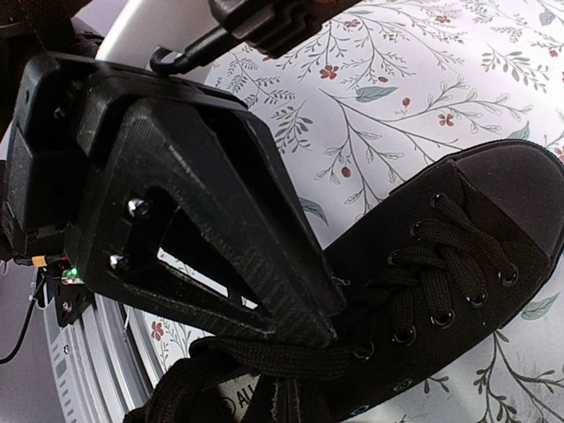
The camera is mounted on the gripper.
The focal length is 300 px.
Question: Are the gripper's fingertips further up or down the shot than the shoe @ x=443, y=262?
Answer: down

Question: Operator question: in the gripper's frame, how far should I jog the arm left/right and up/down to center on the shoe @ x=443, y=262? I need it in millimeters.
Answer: right 61 mm, up 24 mm

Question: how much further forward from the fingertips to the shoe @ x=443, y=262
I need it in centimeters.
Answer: 2.3 cm

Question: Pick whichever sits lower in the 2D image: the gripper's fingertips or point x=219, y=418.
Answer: point x=219, y=418

